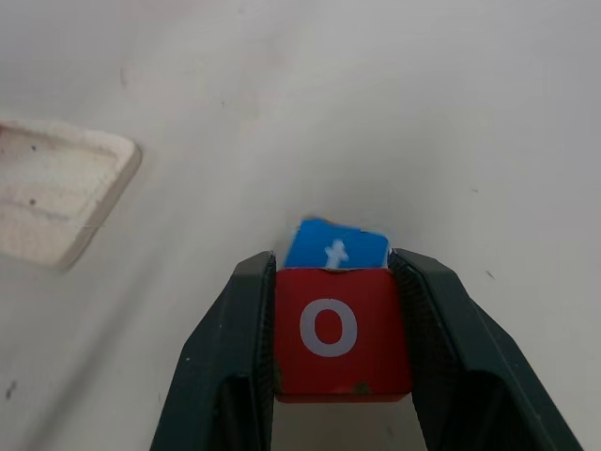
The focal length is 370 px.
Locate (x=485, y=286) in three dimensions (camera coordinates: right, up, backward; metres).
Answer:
(0.063, -0.020, -0.122)

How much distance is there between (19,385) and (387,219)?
13.0cm

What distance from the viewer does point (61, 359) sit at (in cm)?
11.4

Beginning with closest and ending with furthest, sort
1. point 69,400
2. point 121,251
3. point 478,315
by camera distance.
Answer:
point 478,315, point 69,400, point 121,251

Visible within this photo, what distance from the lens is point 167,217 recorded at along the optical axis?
5.50 inches

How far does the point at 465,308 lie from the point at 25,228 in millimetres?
149

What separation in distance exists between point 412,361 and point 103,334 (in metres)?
0.095

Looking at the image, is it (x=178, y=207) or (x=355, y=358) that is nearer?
(x=355, y=358)

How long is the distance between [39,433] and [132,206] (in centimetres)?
7.7

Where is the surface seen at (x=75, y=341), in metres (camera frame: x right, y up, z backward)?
(-0.070, -0.037, -0.117)

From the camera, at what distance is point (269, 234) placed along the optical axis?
13.5 centimetres

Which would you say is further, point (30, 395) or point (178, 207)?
point (178, 207)

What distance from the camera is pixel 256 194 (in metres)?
0.144

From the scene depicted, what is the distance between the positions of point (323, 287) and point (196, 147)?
0.096 meters

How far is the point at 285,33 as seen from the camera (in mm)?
196

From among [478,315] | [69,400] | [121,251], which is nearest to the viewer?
[478,315]

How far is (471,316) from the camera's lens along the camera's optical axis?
65mm

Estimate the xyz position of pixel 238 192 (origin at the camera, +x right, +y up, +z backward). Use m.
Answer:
(-0.023, 0.013, -0.145)

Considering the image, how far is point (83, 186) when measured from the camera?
146mm

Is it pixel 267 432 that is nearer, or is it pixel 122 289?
pixel 267 432

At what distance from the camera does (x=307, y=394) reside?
81 mm

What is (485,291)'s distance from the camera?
121mm

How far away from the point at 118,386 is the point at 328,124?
12.5cm
